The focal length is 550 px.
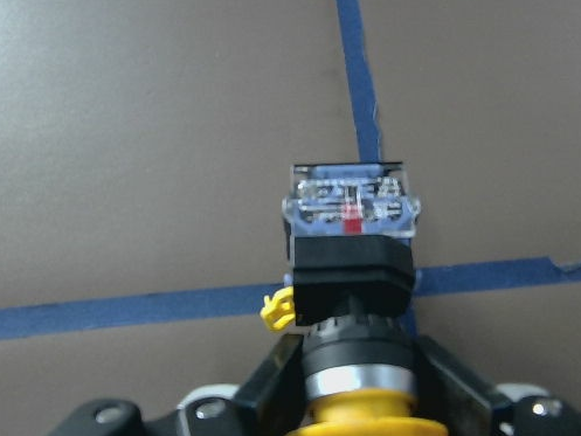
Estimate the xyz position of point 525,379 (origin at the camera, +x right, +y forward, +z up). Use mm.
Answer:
(71, 161, -49)

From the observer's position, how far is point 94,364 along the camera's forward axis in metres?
0.17

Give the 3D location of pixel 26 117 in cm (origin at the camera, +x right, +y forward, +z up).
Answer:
(-10.0, 21.4, 3.8)

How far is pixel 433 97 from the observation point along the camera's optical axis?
0.21m

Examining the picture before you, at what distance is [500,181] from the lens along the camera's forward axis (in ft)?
0.63

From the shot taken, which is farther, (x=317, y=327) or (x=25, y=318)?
(x=25, y=318)

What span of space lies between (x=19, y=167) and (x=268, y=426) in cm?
14.5

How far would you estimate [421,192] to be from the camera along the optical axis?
19.2 centimetres

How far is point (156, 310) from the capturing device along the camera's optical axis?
17.6 cm

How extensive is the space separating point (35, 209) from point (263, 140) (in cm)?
8.3

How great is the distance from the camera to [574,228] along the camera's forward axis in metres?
0.18

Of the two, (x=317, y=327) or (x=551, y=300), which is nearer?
(x=317, y=327)

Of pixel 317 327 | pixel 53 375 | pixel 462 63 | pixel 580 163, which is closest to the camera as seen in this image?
pixel 317 327

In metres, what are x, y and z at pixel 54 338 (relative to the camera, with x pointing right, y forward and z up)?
(-0.074, 0.173, -0.038)

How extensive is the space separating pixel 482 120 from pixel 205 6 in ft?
0.41

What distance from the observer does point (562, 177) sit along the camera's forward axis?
7.60 inches

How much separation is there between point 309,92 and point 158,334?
10.7 cm

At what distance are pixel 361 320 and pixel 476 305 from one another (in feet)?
0.19

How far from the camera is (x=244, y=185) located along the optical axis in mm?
196

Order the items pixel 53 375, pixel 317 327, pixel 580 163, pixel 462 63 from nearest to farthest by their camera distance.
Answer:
pixel 317 327 < pixel 53 375 < pixel 580 163 < pixel 462 63

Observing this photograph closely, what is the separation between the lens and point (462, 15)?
0.23 metres

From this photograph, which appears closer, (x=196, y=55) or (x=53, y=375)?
(x=53, y=375)

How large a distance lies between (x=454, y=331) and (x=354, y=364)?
0.06 meters
